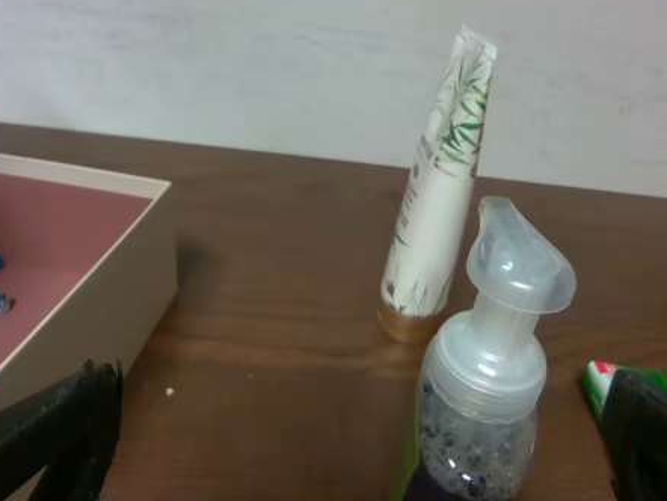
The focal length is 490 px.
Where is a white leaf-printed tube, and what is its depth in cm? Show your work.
Position in the image: (433, 212)
Edges: (401, 340), (476, 34)
Apparent size = √((476 - 401)² + (340 - 34)²) = 315 px
Real size ≈ 20.7 cm
Depth = focal length × real size / apparent size = 490 × 20.7 / 315 = 32.2 cm
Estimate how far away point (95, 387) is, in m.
0.09
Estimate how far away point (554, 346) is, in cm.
37.2
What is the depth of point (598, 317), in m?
0.41
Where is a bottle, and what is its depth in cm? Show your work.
Position in the image: (483, 364)
Edges: (431, 344), (545, 373)
Apparent size = √((545 - 431)² + (373 - 344)²) = 118 px
Real size ≈ 4.1 cm
Depth = focal length × real size / apparent size = 490 × 4.1 / 118 = 17.0 cm
